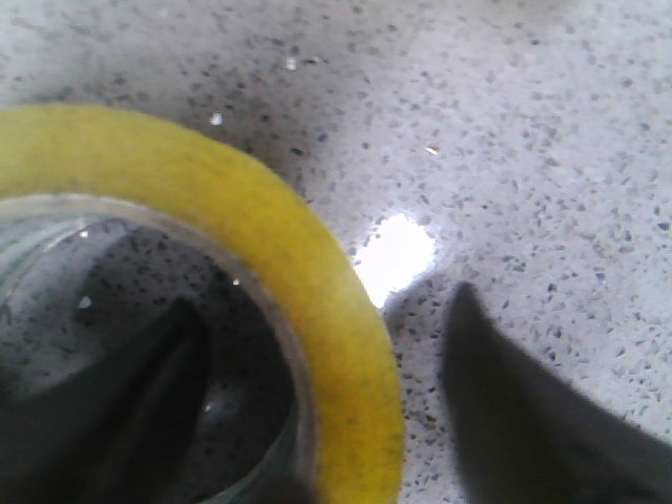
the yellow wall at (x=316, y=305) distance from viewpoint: 3.4 inches.
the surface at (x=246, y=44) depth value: 5.3 inches.
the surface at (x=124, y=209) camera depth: 3.4 inches.
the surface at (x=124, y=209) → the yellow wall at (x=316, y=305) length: 1.4 inches.
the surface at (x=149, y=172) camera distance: 3.3 inches.
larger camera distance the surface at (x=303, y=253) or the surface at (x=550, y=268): The surface at (x=550, y=268).
